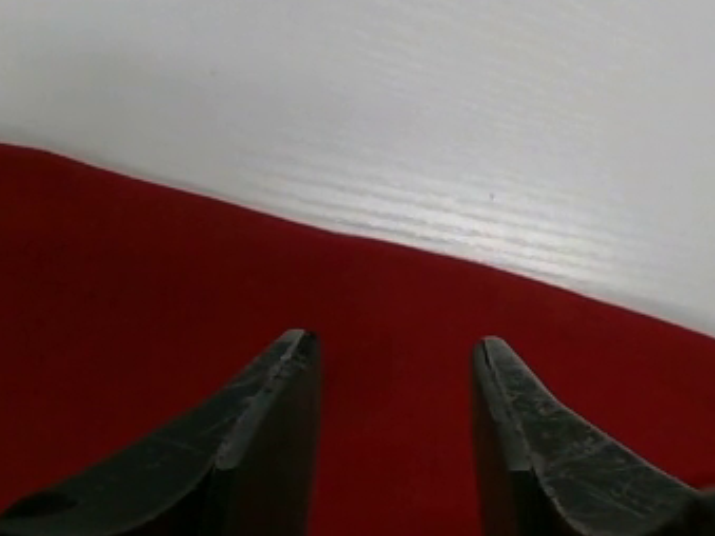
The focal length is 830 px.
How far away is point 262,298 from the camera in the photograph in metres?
0.237

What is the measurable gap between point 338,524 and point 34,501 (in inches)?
7.12

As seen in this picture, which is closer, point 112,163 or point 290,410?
point 290,410

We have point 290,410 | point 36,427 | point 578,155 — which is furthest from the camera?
point 578,155

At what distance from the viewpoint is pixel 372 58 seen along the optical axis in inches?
9.67

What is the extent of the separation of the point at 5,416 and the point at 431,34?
0.525ft

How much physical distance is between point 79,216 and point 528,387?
0.487ft

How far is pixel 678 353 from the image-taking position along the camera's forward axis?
293 mm

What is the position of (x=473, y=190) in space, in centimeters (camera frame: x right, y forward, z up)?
(3.7, 26.2, 2.5)

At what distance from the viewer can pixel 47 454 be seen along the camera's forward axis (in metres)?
0.223

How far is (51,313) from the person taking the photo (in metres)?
0.219

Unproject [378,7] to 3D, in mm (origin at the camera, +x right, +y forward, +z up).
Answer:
(6, 245, 78)

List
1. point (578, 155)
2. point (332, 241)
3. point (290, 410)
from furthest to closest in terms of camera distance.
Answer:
point (578, 155)
point (332, 241)
point (290, 410)

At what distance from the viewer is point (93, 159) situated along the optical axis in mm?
222

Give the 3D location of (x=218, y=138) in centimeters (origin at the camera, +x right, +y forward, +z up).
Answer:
(-3.8, 23.3, 3.6)

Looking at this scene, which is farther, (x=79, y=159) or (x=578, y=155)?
(x=578, y=155)

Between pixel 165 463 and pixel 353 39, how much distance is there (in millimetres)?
179

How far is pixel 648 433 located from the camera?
0.294 m

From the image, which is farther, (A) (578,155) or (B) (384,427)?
(A) (578,155)

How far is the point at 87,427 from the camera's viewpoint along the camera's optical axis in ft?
0.739

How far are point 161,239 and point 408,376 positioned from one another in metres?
0.084

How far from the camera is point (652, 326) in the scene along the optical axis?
0.287 meters

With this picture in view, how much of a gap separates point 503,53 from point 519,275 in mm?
71
